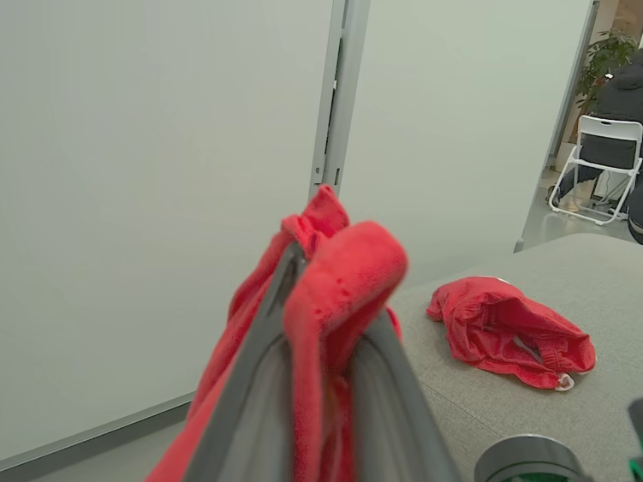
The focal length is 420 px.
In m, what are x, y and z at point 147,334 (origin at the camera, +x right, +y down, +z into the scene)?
(-0.283, 0.152, 0.672)

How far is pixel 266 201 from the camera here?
0.741 meters

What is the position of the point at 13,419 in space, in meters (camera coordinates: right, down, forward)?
(-0.441, 0.256, 0.573)

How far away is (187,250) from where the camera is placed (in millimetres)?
670

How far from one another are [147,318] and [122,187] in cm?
22.1

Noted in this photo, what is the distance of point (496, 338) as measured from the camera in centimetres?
51.1

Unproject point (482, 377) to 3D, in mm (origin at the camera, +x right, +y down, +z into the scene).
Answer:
(189, 159, 494)

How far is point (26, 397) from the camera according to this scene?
57.6cm

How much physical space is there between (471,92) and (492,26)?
15.3 cm

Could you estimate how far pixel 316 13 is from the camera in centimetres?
67.2

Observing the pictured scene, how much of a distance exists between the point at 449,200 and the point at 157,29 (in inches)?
32.67

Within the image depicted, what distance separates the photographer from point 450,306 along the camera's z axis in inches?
20.36

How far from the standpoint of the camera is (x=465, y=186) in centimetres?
114.0

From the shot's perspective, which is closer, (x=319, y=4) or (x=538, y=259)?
(x=319, y=4)

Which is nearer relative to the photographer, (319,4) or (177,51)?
(177,51)

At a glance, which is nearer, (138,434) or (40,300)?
(40,300)

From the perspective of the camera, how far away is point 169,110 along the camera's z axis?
57.1 centimetres

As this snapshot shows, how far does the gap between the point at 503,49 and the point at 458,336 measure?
837 millimetres

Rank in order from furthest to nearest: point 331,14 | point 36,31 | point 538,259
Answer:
point 538,259 → point 331,14 → point 36,31

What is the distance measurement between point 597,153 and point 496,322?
3089 mm

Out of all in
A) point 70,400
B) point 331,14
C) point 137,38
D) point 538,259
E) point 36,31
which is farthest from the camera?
point 538,259

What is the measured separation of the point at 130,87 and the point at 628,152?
10.630 feet

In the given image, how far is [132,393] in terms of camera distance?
0.692 m
